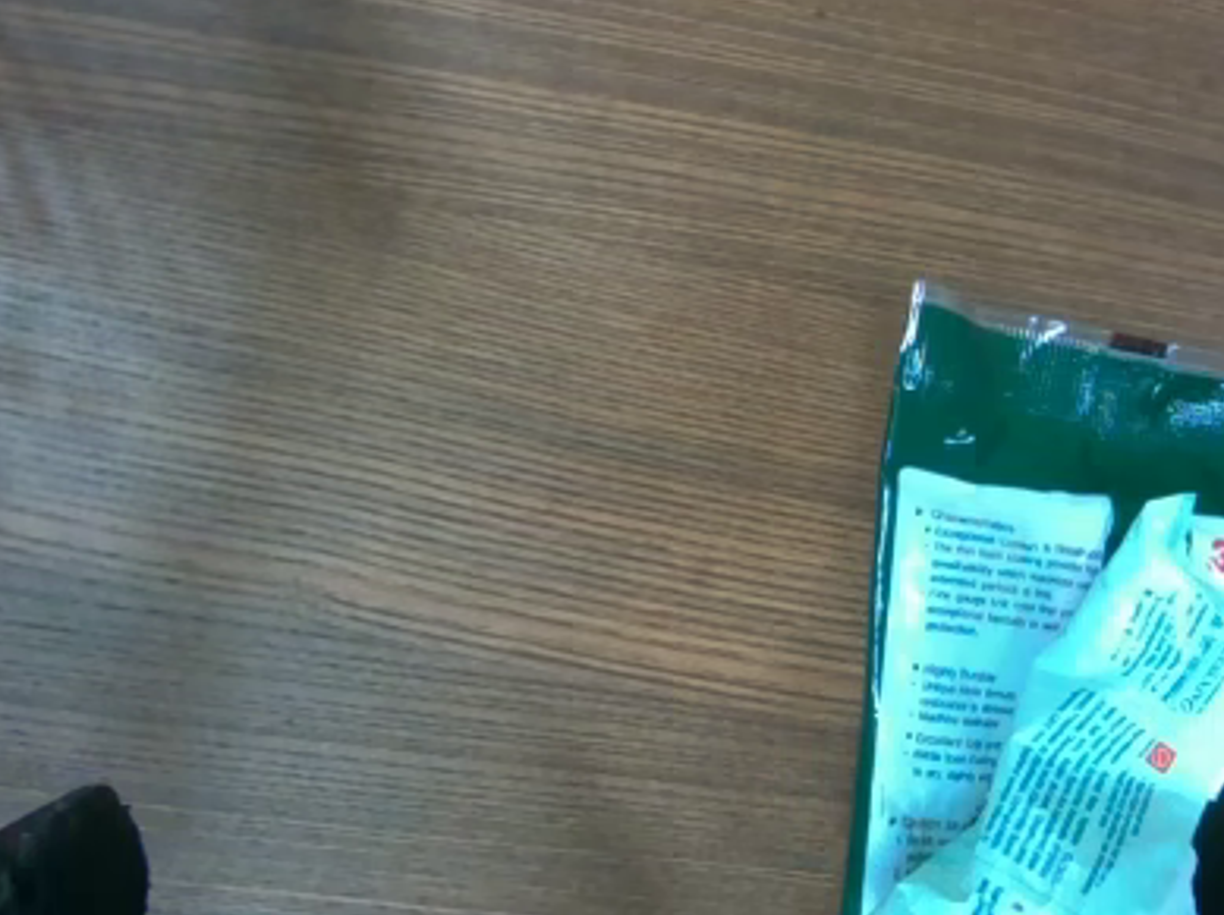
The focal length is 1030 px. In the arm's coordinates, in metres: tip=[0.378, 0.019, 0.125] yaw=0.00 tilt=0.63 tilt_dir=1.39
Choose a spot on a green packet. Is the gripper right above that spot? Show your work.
Green packet: at (1068, 419)
Spot straight below the gripper: (591, 730)
Error right in the picture ≈ 0.114 m
Error up in the picture ≈ 0.075 m
Picture right, in the arm's axes = (cos(yaw), sin(yaw)) = (cos(0.00), sin(0.00)) = (1.000, 0.000)
Picture up, in the arm's axes = (-sin(yaw), cos(yaw)) = (0.000, 1.000)
Move = error right × picture right + error up × picture up = 0.114 × (1.000, 0.000) + 0.075 × (0.000, 1.000) = (0.114, 0.075) m
Target = tip + move = (0.378, 0.019) + (0.114, 0.075) = (0.492, 0.094) m
Length of the move = √(0.114² + 0.075²) = 0.136 m
Lined up (within 0.02 m)? 0.136 ≥ 0.02, so no
